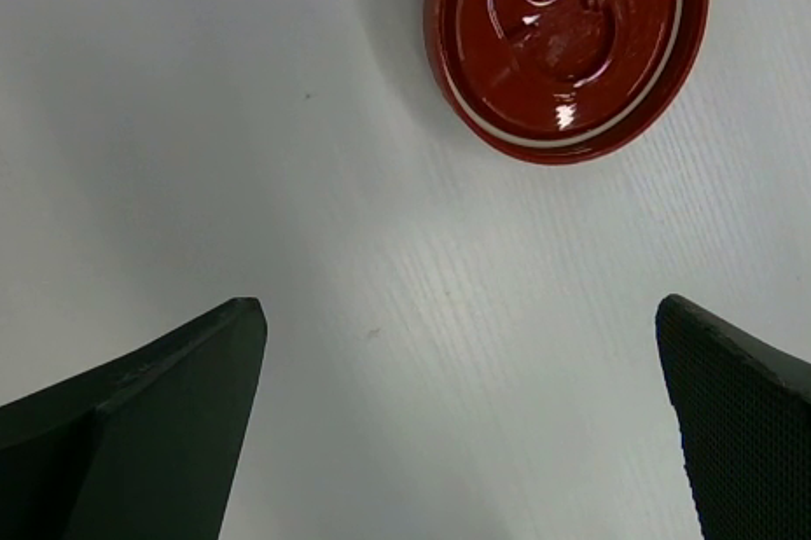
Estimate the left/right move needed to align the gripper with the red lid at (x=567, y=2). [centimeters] Right by 4.5 centimeters
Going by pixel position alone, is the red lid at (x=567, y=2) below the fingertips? No
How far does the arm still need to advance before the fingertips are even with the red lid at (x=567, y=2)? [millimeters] 163 millimeters
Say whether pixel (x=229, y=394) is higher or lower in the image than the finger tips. Lower
